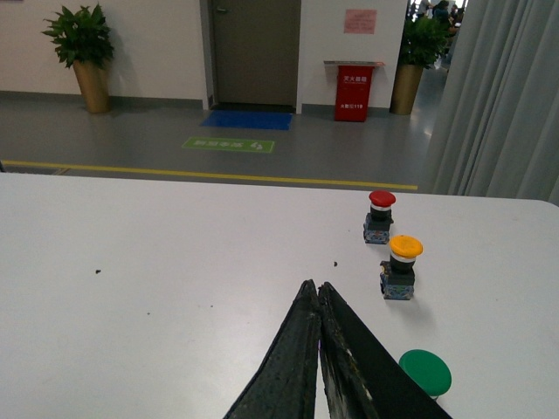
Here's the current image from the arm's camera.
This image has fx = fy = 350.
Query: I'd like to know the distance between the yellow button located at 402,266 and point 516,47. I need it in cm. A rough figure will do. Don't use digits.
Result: ninety-eight centimetres
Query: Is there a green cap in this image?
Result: yes
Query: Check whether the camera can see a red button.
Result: yes
